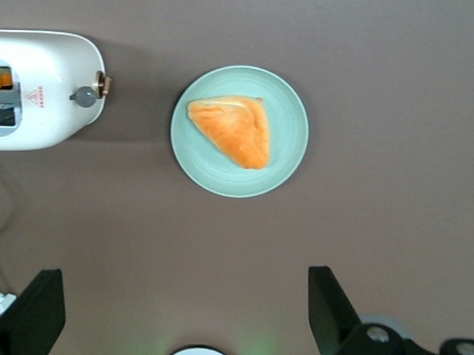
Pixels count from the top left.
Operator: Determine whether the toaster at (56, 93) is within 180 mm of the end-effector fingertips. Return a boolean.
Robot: false
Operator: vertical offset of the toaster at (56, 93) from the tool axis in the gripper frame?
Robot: up: 46 mm
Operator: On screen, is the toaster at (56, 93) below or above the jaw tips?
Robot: above
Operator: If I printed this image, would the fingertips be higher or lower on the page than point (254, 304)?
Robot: higher
